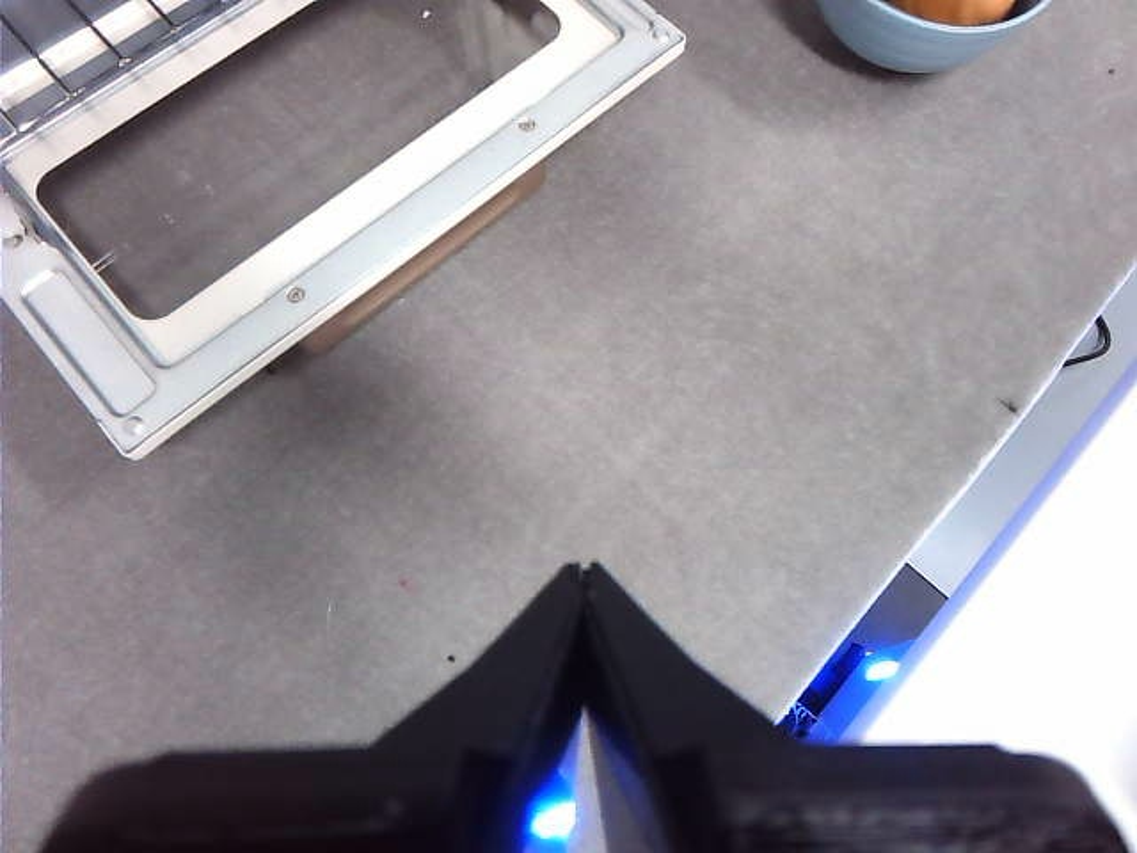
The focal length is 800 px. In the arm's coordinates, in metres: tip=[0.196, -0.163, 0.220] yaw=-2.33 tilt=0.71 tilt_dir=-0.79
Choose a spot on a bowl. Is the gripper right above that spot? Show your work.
Bowl: at (906, 39)
Going straight down, the gripper lands at: (573, 685)
Error right in the picture ~ 0.154 m
Error up in the picture ~ 0.280 m
Picture right, in the arm's axes = (cos(yaw), sin(yaw)) = (cos(-2.33), sin(-2.33)) = (-0.688, -0.725)
Picture up, in the arm's axes = (-sin(yaw), cos(yaw)) = (0.725, -0.688)
Move = error right * picture right + error up * picture up = 0.154 * (-0.688, -0.725) + 0.280 * (0.725, -0.688) = (0.097, -0.304) m
New position = tip + move = (0.196, -0.163) + (0.097, -0.304) = (0.293, -0.467) m
Distance to move = sqrt(0.097**2 + (-0.304)**2) = 0.319 m
Lined up (within 0.02 m)? 0.319 >= 0.02, so no
